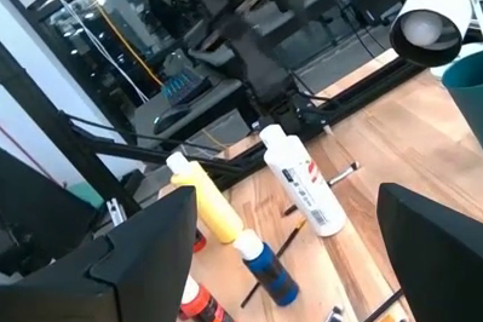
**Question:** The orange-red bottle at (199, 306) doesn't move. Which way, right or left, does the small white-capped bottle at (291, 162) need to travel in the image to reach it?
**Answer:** left

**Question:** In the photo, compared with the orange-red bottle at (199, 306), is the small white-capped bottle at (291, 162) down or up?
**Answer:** up

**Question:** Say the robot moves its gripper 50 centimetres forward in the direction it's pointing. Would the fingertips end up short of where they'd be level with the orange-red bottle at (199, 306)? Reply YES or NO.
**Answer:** NO

